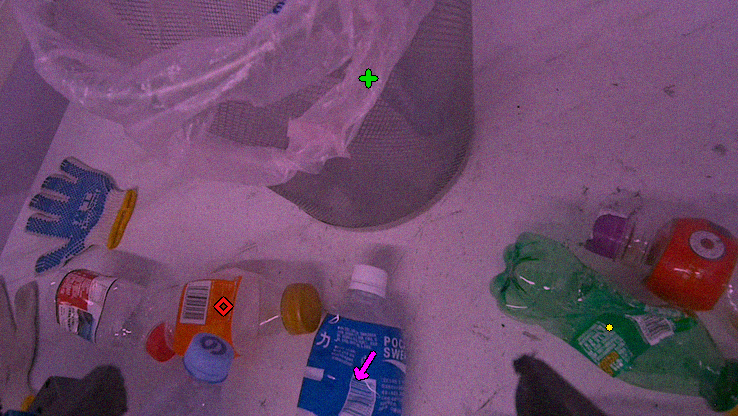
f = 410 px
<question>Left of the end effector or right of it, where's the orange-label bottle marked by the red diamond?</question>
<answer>Left</answer>
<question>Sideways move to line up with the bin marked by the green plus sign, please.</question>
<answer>Right: 26 millimetres</answer>
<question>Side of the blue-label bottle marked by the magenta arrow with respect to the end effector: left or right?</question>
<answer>Right</answer>
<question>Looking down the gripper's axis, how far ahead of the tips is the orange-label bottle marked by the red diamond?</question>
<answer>219 millimetres</answer>
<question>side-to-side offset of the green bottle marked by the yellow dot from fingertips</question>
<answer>Right: 201 millimetres</answer>
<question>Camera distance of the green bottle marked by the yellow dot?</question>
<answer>276 millimetres</answer>
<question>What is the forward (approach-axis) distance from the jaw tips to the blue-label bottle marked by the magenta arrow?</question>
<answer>140 millimetres</answer>
